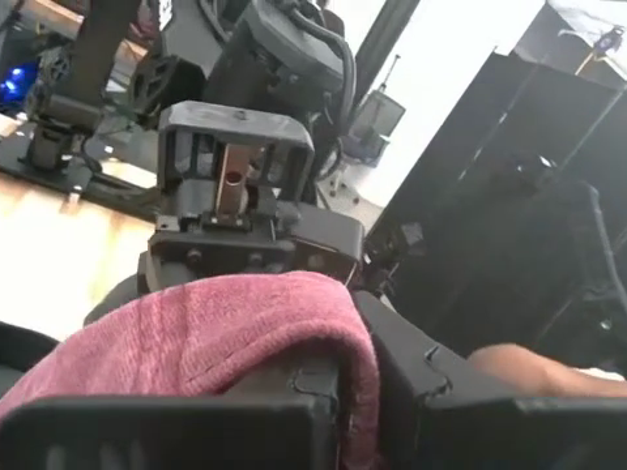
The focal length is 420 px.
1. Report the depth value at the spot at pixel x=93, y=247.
roughly 0.56 meters
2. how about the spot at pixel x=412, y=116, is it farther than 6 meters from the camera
no
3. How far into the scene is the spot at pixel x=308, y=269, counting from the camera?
roughly 0.24 meters
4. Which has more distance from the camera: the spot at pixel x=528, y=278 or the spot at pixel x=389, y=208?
the spot at pixel x=389, y=208
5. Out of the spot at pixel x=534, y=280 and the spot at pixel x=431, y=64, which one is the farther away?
the spot at pixel x=431, y=64
